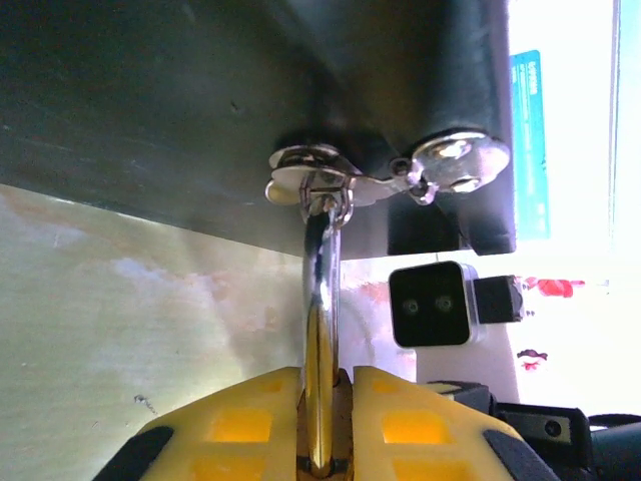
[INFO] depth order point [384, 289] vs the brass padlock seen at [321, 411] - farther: point [384, 289]
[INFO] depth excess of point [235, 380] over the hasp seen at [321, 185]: 6 cm
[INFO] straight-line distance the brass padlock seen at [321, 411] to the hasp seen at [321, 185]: 4 cm
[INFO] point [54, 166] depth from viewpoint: 6 cm
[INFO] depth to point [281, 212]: 10 cm
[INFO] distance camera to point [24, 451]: 7 cm
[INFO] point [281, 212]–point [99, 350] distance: 5 cm
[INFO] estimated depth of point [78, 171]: 6 cm
